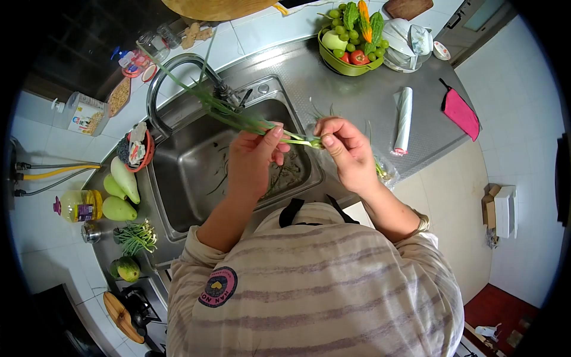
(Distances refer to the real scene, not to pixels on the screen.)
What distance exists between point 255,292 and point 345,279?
10.7 centimetres

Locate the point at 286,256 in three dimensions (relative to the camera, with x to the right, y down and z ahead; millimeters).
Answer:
(-4, 101, 227)

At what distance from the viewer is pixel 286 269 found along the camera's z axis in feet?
0.687

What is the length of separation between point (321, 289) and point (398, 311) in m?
0.098

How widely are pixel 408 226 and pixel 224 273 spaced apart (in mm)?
316

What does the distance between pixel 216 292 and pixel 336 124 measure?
0.863 feet

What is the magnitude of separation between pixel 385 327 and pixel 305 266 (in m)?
0.127

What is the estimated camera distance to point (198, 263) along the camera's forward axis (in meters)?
0.270

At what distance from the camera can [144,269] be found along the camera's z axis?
58.0 centimetres

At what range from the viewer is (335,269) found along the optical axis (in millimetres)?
202

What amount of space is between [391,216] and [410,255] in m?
0.077

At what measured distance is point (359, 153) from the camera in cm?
22.7

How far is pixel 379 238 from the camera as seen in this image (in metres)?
0.236

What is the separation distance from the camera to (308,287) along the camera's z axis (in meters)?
0.185

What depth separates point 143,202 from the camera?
1.956ft

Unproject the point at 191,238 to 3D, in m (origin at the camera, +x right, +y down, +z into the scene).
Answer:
(-0.172, 0.103, 0.279)

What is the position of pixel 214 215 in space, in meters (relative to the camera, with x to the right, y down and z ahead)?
(-0.117, 0.056, 0.266)

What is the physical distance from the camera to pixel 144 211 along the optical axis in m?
0.590
